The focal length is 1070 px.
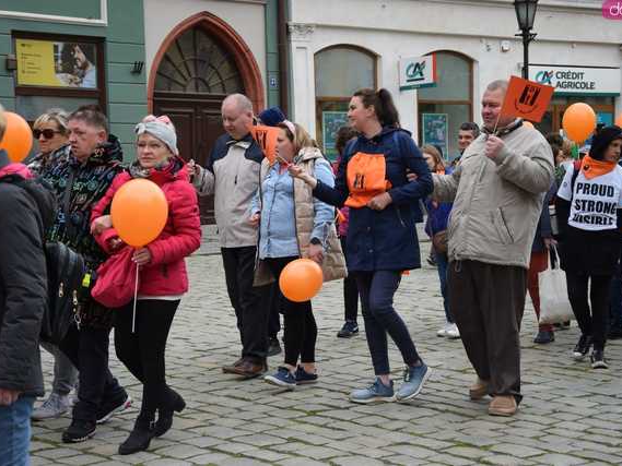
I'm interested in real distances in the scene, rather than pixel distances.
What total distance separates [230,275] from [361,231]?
1551 mm

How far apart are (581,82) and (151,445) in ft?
75.2

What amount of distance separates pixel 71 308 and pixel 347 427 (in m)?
2.25

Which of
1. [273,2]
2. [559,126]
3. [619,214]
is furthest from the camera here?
[559,126]

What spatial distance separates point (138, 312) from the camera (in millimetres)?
5659

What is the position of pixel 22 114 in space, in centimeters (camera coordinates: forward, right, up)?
(1856, -501, 207)

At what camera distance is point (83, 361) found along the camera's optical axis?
233 inches

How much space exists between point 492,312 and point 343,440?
131 cm

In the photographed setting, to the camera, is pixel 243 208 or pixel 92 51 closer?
pixel 243 208

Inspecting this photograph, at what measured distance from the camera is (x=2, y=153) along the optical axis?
3733mm

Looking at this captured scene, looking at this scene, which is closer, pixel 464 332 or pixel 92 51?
pixel 464 332

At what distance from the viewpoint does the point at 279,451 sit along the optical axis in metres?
5.55

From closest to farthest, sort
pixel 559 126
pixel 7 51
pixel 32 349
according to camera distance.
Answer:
1. pixel 32 349
2. pixel 7 51
3. pixel 559 126

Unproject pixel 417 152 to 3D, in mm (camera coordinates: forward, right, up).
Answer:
(6646, 662, 505)

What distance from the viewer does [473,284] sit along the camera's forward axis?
653cm

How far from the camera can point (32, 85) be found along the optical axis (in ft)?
61.4

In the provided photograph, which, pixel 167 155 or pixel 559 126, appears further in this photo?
pixel 559 126

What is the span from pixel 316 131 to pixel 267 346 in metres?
15.5

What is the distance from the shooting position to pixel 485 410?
6.43 m

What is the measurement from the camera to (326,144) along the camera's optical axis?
2300 centimetres

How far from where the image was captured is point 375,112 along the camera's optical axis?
6.79 metres

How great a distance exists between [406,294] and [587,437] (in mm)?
6399

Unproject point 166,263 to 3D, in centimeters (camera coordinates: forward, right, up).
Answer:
(564, -76, -16)
